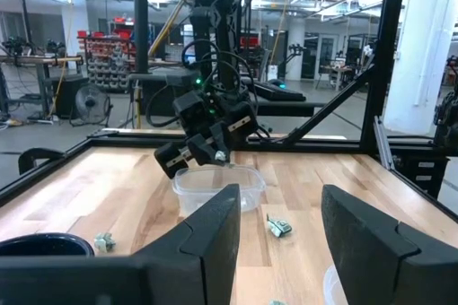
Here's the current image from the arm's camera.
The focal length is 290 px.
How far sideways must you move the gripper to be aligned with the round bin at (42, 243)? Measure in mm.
Approximately 210 mm to the left.
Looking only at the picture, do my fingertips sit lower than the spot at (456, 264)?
No.
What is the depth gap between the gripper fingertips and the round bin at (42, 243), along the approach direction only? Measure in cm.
12.4 cm in the pointing direction.
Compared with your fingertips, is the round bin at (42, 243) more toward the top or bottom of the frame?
The round bin at (42, 243) is nearer the bottom of the frame than the fingertips.
